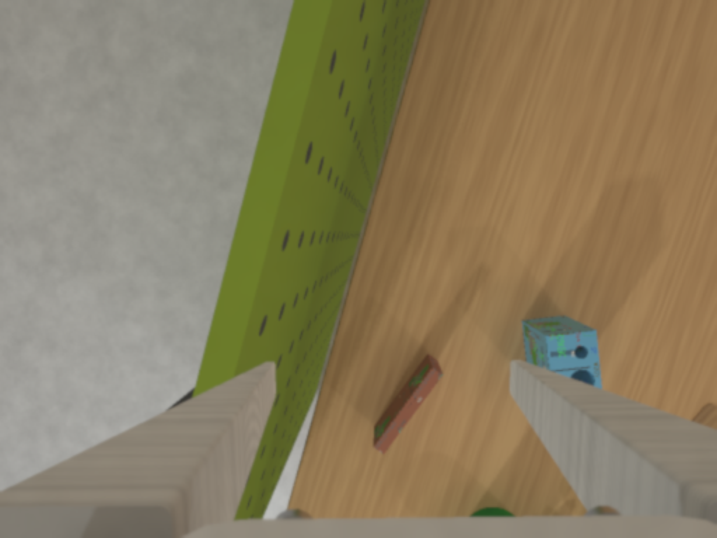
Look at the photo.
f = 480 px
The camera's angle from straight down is 5 deg.
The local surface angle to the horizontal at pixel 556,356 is 1 deg.
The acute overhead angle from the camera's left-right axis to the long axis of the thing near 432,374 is 55 deg.
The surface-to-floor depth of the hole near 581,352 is 1.9 cm.
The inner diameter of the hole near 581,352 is 1.2 cm.
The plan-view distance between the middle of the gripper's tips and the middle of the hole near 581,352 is 18.4 cm.
